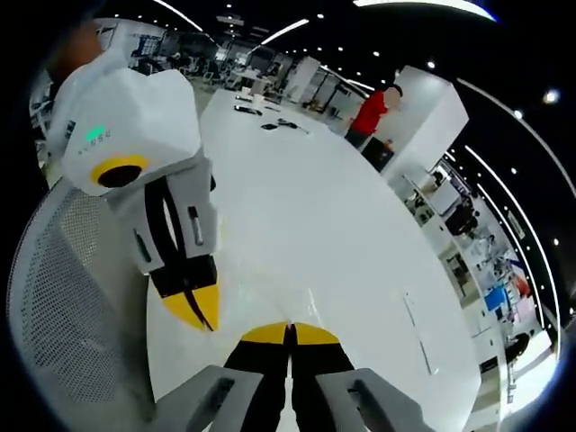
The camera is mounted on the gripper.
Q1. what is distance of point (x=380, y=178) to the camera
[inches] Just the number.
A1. 45.2

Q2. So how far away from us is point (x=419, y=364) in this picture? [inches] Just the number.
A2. 11.9

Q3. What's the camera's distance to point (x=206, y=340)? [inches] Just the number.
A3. 7.7

